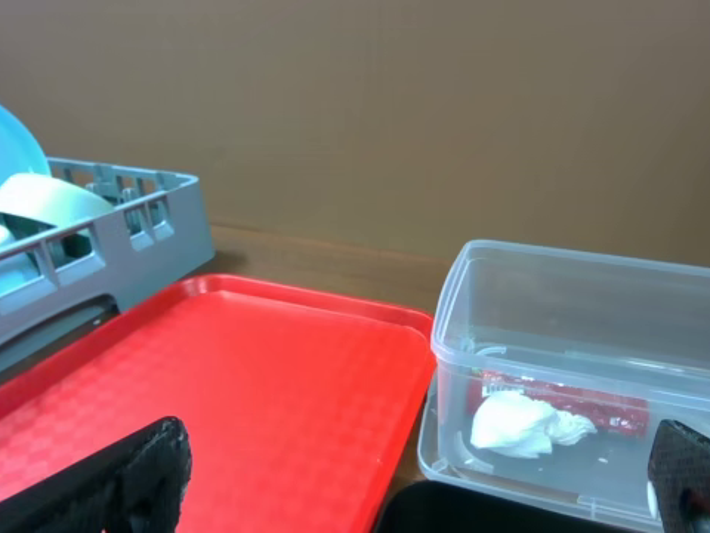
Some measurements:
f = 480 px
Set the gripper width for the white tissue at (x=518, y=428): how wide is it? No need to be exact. ~0.06 m
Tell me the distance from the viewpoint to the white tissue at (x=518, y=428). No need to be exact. ~0.29 m
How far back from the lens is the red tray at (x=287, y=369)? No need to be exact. ~0.41 m
